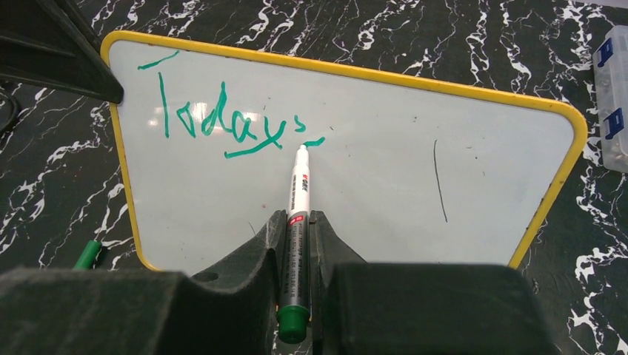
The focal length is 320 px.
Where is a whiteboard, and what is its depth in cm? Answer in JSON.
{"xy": [443, 158], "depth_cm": 18.2}
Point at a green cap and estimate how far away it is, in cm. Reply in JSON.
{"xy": [293, 314], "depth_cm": 9.5}
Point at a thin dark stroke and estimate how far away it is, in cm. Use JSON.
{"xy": [437, 140], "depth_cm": 17.8}
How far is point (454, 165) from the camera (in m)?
0.18
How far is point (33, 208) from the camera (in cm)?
36.5
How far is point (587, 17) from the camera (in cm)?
47.7
